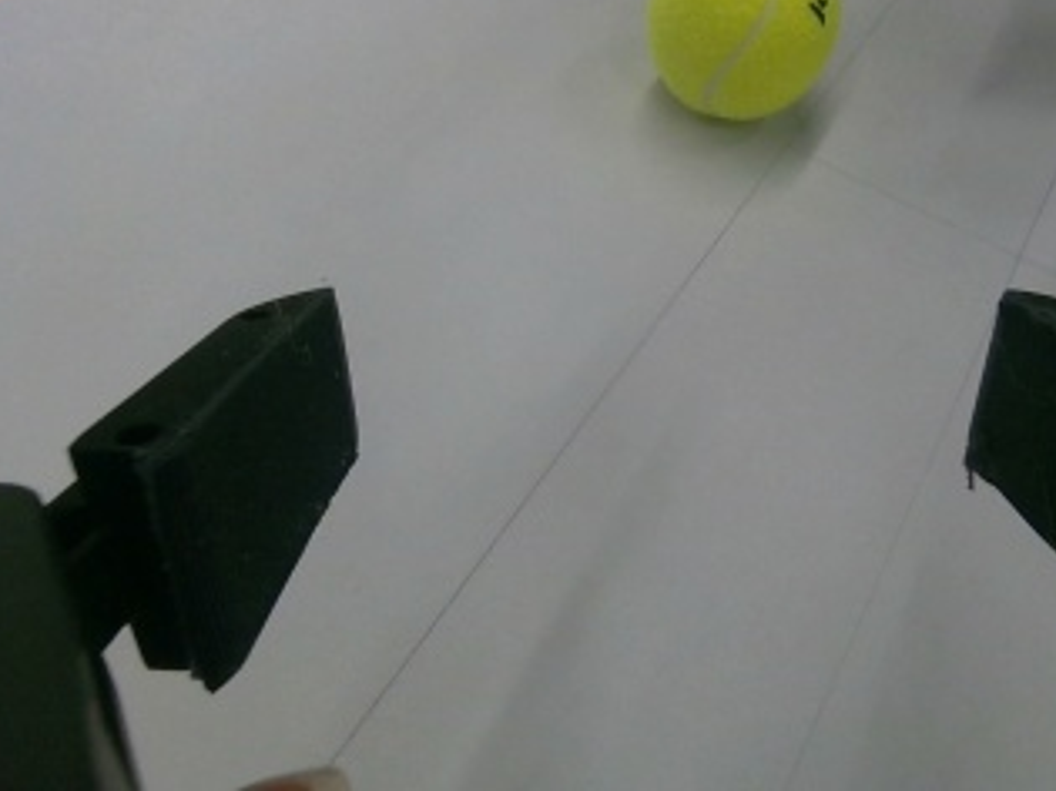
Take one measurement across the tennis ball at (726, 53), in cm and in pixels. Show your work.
True size ≈ 5.8 cm
Endpoints: (655, 53), (826, 53)
Size in pixels = 826 − 655 = 171 px
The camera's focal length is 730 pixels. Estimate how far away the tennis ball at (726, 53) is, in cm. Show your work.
Depth = focal length × true size ÷ size in pixels = 730 × 5.8 ÷ 171 = 24.8 cm
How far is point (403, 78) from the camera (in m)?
0.28
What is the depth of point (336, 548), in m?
0.19
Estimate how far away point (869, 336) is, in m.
0.23
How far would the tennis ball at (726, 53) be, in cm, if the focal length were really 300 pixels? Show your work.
Depth = focal length × true size ÷ size in pixels = 300 × 5.8 ÷ 171 = 10.2 cm
